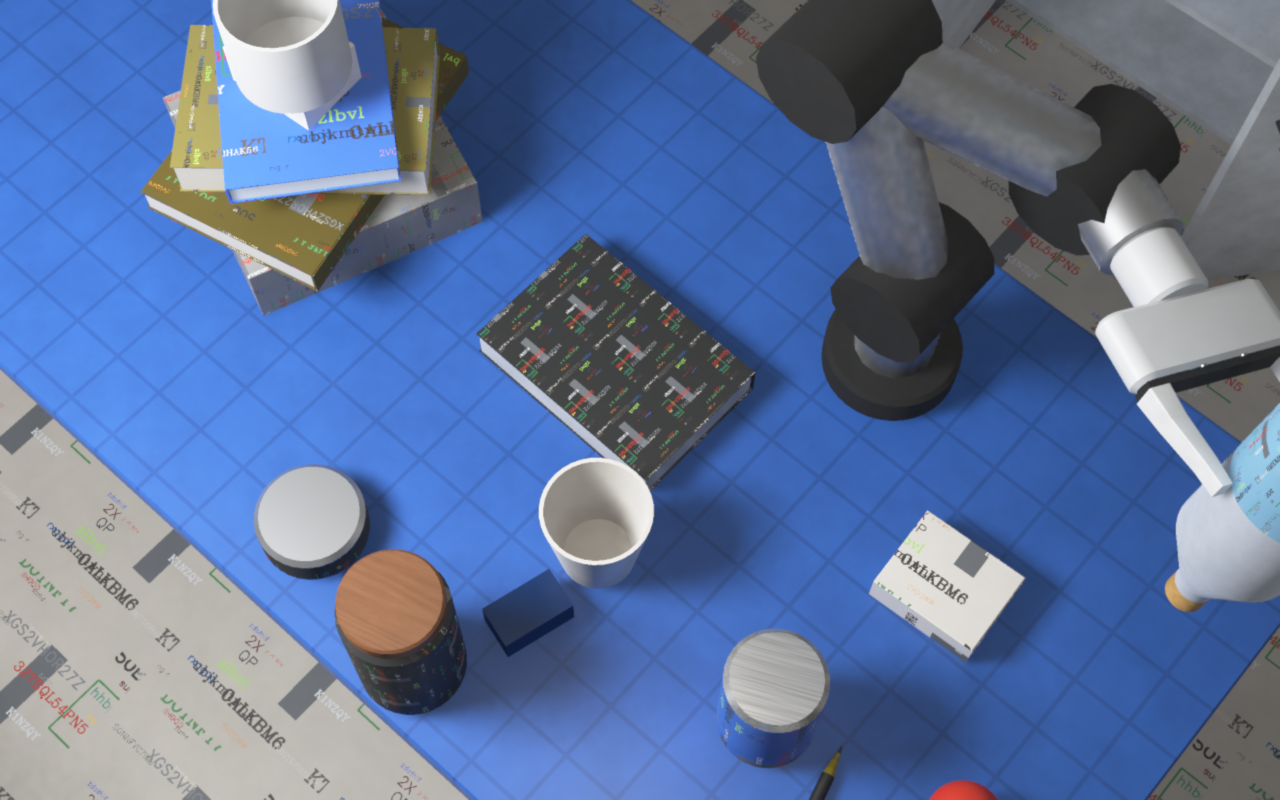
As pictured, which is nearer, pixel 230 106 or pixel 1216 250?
pixel 230 106

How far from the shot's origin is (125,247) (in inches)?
59.25

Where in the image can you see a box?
(946, 586)

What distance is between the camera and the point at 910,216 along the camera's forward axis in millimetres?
1254

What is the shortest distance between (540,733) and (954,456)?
15.50 inches

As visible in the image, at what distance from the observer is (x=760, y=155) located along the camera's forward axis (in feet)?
5.078

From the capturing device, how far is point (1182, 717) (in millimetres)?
1341

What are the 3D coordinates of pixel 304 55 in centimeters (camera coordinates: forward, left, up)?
(128.2, 23.9, 24.6)

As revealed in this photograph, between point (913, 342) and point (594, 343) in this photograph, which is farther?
point (594, 343)

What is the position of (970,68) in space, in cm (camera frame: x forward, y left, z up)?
(119.6, -22.0, 22.0)

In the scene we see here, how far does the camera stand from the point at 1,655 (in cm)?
203.0

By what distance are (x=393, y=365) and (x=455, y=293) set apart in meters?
0.082

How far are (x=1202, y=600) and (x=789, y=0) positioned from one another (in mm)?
1349

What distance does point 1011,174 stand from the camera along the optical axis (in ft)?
4.088

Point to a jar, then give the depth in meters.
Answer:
(401, 631), 1.210 meters

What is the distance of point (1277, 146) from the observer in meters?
1.968

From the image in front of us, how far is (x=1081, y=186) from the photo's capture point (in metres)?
1.235

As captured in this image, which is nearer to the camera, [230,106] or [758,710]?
[758,710]

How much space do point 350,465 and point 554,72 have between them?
0.406 meters
